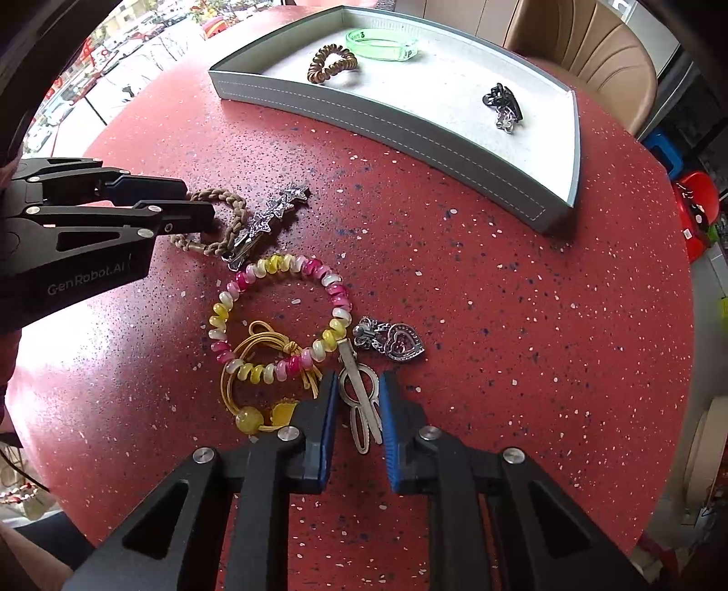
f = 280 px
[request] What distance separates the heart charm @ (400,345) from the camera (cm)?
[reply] roughly 13.0 cm
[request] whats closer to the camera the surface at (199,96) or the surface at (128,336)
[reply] the surface at (128,336)
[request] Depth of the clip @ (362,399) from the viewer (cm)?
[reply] roughly 12.6 cm
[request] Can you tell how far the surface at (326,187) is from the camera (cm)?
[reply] roughly 15.4 cm
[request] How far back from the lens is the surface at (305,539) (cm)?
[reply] roughly 11.1 cm
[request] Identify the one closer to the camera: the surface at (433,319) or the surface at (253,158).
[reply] the surface at (433,319)
